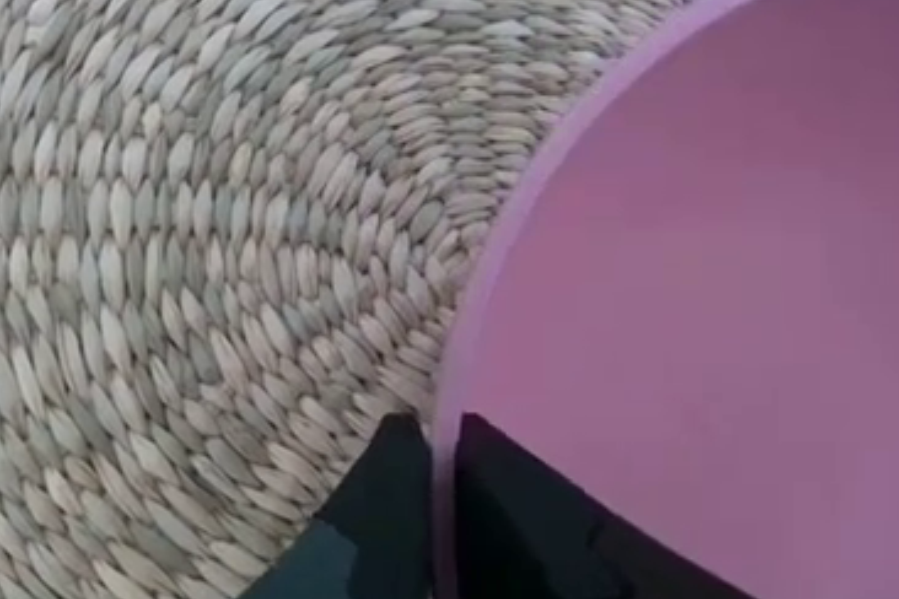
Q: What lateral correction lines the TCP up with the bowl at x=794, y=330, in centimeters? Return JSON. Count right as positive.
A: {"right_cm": 6.7}
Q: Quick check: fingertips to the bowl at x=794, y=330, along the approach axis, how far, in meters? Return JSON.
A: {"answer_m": 0.033}
